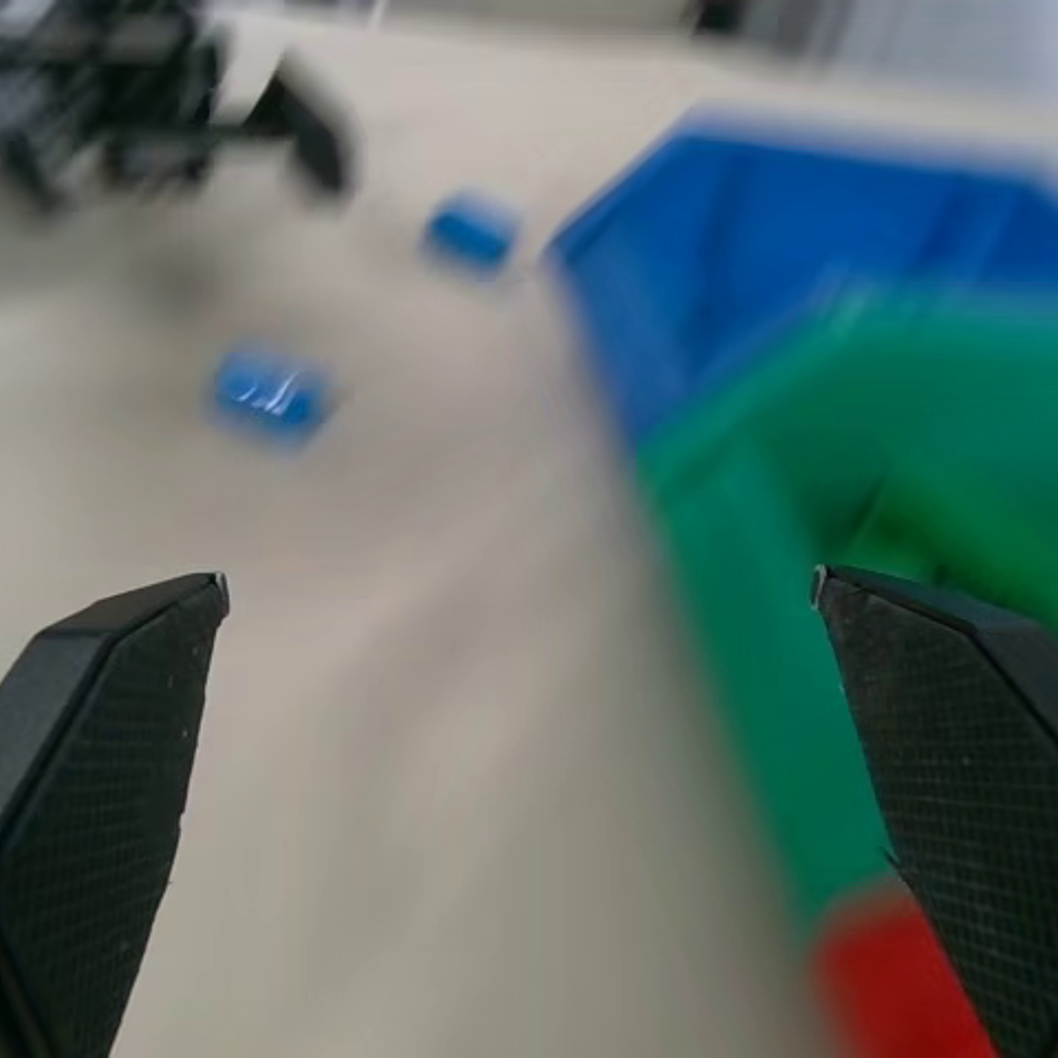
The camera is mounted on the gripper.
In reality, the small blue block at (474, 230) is 1.4 in wide.
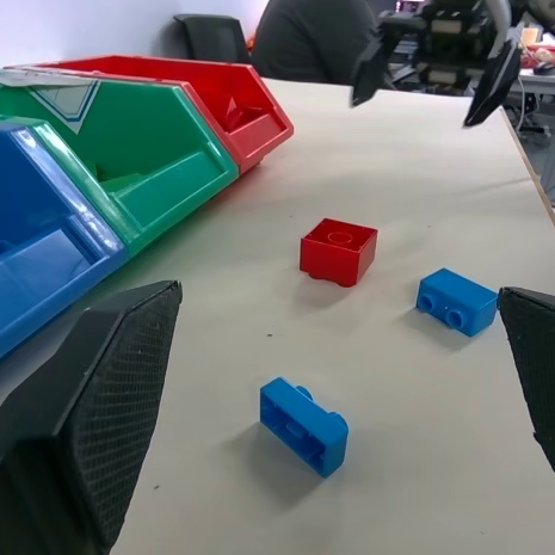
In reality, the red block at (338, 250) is 1.5 in wide.
